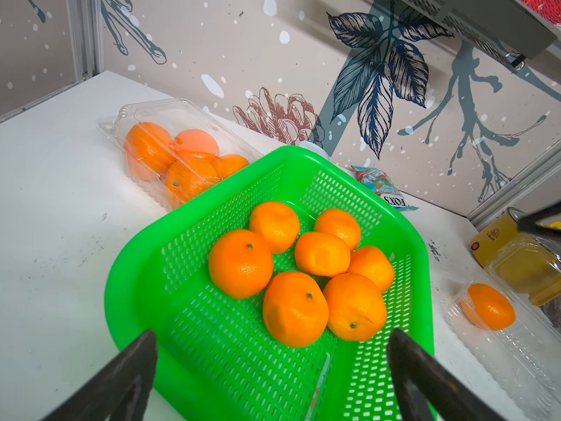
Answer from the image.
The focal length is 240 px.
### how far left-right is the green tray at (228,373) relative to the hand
My estimate is 4.1 cm to the left.

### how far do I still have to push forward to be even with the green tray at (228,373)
About 7.6 cm, forward only.

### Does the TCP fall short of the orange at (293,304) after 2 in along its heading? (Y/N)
Y

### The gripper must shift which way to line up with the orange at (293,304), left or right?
The orange at (293,304)? right.

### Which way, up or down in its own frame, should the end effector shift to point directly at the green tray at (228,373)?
You'd move down.

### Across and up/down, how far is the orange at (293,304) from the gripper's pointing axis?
It's 2.5 cm to the right and 10.9 cm down in the gripper's frame.

